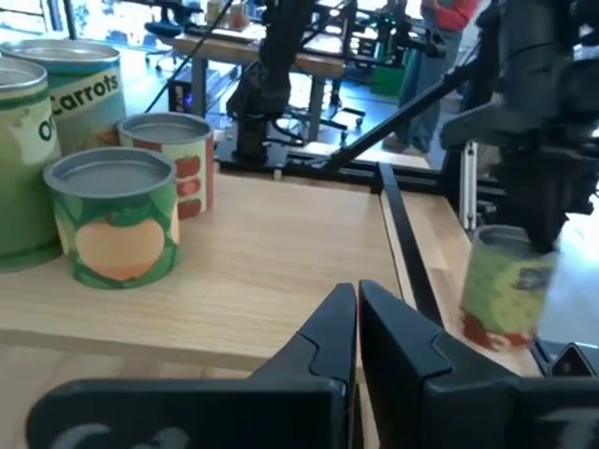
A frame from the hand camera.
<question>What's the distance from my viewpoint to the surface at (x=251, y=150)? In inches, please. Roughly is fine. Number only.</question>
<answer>28</answer>
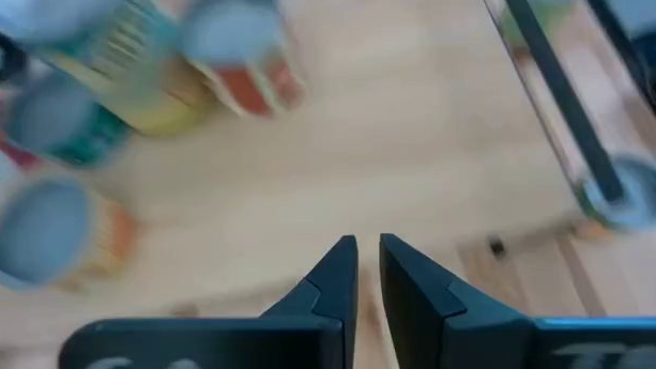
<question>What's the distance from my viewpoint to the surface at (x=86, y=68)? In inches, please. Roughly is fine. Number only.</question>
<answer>6</answer>
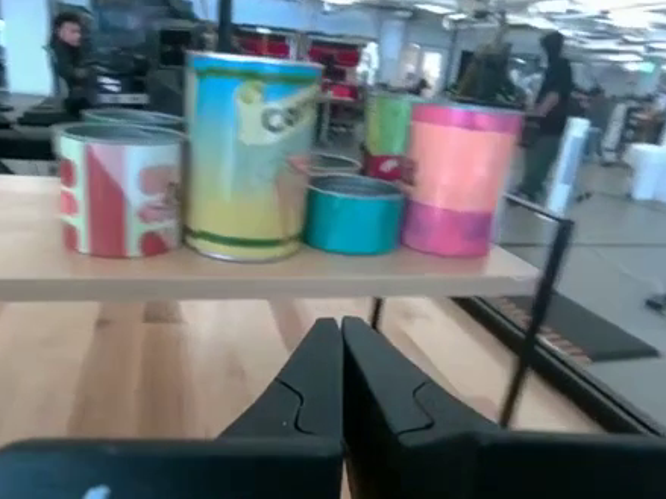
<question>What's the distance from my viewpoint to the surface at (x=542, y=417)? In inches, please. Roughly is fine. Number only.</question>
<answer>16</answer>
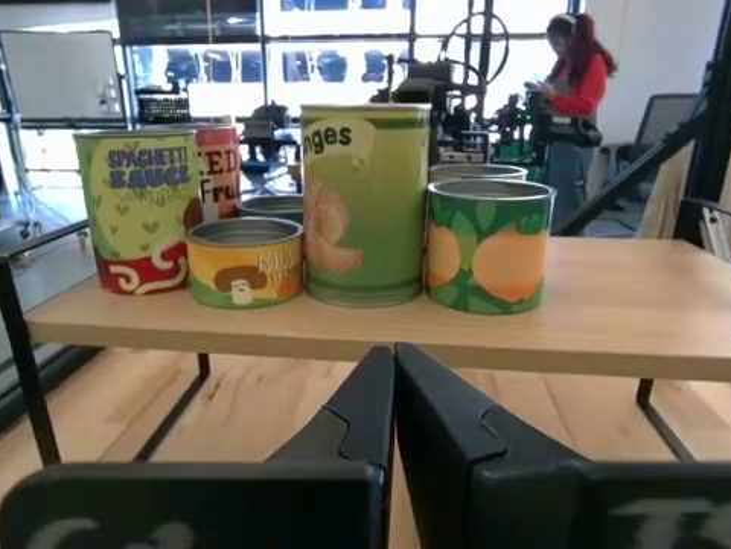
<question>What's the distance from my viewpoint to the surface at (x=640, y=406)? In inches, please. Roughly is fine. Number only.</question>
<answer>17</answer>
